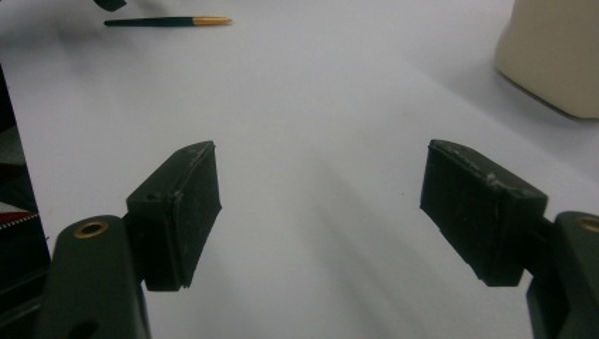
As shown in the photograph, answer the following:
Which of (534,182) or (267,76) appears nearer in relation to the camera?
(534,182)

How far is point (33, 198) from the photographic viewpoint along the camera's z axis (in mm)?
250

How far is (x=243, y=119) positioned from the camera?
0.225m

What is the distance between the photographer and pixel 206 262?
6.70 inches

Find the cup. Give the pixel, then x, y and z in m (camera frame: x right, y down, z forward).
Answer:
(555,57), at (0.142, -0.062, 0.168)

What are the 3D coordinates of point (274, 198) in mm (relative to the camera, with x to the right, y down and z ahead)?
(-15, 18, 186)

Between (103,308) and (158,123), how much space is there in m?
0.209

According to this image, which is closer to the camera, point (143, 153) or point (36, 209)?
point (143, 153)

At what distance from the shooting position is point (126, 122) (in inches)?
9.58

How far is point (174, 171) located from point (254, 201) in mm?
109

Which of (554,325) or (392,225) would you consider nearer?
(554,325)

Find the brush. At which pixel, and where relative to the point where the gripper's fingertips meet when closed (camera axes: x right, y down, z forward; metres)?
(165, 21), offset (-0.144, -0.156, 0.197)

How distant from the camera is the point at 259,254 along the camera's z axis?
16.8 centimetres

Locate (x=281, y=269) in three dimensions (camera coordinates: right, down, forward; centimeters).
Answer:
(-0.9, 5.3, 16.2)

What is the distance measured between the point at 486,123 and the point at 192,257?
190mm

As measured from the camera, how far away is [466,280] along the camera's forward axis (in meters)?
0.145

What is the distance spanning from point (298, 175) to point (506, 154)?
0.123 m

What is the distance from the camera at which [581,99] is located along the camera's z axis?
171mm

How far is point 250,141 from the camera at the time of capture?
213mm
